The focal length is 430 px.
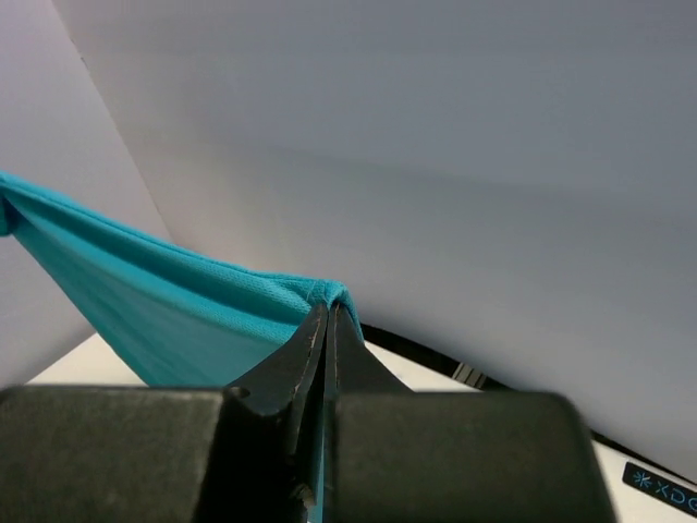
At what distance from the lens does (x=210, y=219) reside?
0.939 metres

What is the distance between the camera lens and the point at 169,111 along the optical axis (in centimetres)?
78.2

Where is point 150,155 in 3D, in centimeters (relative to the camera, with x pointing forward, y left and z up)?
(90.7, 42.4, 24.1)

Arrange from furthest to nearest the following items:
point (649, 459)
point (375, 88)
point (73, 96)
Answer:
point (73, 96) > point (649, 459) > point (375, 88)

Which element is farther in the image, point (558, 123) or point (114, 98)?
point (114, 98)

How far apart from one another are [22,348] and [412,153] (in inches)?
34.33

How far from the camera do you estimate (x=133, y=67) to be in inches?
30.00

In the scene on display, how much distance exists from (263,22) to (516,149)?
36.6cm

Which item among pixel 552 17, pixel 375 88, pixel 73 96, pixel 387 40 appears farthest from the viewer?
pixel 73 96

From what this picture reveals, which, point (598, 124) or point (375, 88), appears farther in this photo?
point (375, 88)

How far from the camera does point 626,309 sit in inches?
18.54

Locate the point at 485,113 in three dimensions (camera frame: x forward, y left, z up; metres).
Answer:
(0.445, -0.143, 0.162)

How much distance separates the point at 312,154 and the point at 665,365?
0.531 meters

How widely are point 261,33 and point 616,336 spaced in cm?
58.9

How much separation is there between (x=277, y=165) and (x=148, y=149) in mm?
370

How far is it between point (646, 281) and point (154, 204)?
3.246 feet

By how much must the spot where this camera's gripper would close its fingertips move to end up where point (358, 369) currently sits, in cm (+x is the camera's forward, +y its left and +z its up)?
(-6.1, -0.8, -0.4)

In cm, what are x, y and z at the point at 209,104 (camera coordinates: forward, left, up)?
(71.4, 23.4, 27.6)

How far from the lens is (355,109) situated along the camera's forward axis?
21.53 inches

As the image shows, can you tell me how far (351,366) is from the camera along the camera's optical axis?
0.294 feet

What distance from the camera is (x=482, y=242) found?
54.7 cm

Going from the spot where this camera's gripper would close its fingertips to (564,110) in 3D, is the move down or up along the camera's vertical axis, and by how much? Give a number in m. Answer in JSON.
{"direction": "up", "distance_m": 0.163}

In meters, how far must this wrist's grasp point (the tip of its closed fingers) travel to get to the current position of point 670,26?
0.356

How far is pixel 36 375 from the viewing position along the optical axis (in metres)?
0.895

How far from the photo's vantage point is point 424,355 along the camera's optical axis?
77.5 centimetres

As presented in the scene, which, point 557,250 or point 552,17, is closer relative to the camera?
point 552,17

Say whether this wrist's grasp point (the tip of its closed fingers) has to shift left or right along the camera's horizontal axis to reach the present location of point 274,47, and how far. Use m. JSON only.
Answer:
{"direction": "left", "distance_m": 0.093}
